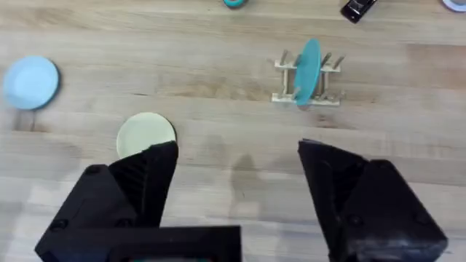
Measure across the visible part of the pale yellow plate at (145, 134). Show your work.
Physical size ~ 11.1 cm
Edges: (116, 140), (169, 122)
Size in the image = sqrt((169 - 116)**2 + (140 - 122)**2) = 56 px
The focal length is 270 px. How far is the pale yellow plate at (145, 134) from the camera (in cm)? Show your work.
Depth = focal length * physical size / size in the image = 270 * 11.1 / 56 = 53.5 cm
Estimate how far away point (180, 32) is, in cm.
55.7
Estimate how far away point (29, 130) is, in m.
0.534
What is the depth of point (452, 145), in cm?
49.3
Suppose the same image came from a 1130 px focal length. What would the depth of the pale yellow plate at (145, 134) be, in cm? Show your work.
Depth = focal length * physical size / size in the image = 1130 * 11.1 / 56 = 224.0 cm
